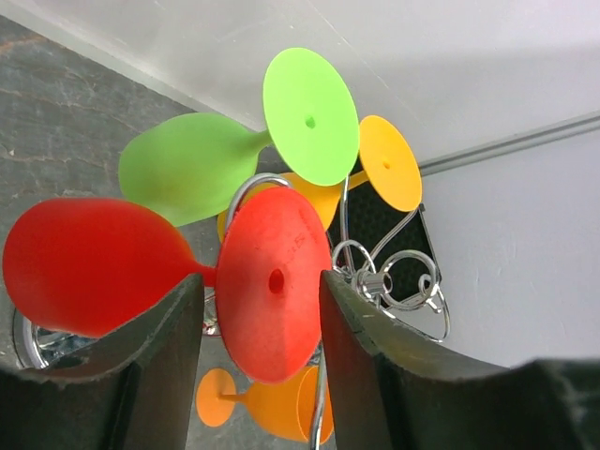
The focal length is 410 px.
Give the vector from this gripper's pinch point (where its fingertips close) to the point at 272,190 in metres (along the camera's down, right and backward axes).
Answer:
(-0.032, 0.003, -0.002)

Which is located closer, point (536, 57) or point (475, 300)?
point (536, 57)

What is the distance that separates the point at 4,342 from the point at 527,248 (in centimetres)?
90.6

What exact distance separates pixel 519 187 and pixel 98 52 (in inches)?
33.04

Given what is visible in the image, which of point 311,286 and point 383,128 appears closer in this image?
point 311,286

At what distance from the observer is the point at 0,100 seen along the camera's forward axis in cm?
38.7

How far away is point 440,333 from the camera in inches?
36.67

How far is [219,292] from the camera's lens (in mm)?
131

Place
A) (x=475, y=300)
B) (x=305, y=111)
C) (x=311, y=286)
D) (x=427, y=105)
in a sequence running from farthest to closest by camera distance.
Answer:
(x=475, y=300)
(x=427, y=105)
(x=305, y=111)
(x=311, y=286)

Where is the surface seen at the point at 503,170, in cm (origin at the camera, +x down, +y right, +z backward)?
(-12.0, 44.4, -92.1)

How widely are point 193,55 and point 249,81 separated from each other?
3.88 inches

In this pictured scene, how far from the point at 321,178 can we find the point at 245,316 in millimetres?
95

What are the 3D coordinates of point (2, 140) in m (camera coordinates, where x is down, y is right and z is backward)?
(-0.085, -0.298, -0.381)

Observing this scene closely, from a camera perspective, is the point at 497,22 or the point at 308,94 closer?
the point at 308,94

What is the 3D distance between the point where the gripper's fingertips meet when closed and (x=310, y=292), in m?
0.031

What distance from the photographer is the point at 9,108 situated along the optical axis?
15.50 inches

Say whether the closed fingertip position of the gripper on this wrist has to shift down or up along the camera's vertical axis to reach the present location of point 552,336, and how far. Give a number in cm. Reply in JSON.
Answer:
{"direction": "down", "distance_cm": 19.7}

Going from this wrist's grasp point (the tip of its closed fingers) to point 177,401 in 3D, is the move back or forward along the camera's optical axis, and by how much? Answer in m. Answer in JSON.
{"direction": "back", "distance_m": 0.052}

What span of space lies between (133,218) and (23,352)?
258mm

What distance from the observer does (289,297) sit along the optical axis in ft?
0.529

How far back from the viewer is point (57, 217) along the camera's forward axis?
8.14 inches

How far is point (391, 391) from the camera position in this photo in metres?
0.065

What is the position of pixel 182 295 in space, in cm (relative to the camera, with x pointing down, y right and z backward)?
(2.0, -3.3, -11.2)

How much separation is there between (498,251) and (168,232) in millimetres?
852

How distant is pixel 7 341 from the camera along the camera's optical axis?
1.154 ft

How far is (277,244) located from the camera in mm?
156

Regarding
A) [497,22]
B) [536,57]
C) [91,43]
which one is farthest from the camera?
[536,57]
